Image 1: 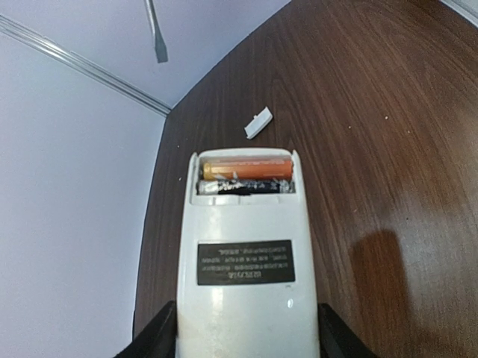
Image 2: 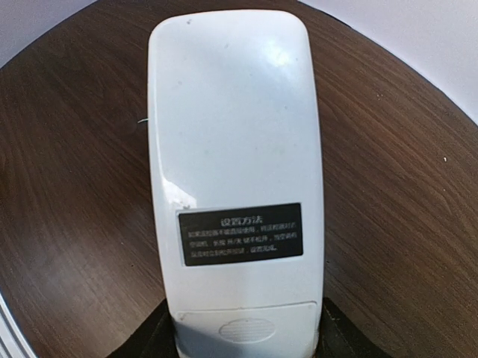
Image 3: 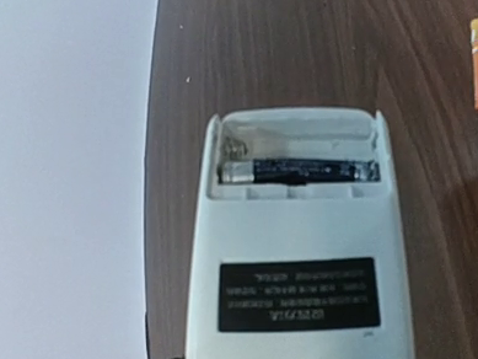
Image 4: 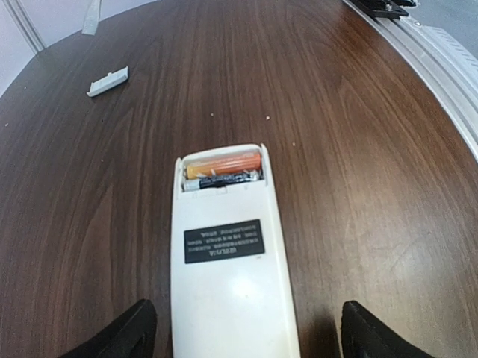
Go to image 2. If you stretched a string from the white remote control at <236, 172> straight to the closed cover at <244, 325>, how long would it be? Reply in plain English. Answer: Around 50 millimeters.
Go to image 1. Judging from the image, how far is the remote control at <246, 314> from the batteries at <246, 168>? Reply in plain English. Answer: About 66 millimeters.
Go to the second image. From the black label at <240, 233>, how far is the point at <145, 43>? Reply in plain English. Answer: 400 millimeters or so.
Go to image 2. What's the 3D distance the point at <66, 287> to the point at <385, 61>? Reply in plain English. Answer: About 570 millimeters.
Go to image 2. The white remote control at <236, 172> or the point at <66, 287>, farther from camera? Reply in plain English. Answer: It would be the point at <66, 287>.
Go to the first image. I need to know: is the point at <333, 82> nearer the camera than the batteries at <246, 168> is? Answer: no
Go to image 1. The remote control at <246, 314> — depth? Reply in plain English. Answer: Somewhere near 81 millimeters.
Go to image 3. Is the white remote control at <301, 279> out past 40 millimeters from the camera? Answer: yes
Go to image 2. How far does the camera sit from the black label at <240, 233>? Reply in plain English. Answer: That's 73 millimeters.
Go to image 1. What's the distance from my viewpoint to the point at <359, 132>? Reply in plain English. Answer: Close to 237 millimeters.
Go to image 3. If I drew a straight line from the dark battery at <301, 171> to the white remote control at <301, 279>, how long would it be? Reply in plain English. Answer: Straight line: 32 millimeters.
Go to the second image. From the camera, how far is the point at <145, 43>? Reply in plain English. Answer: It's 354 millimeters away.
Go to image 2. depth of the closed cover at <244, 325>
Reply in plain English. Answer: Its depth is about 74 millimeters.
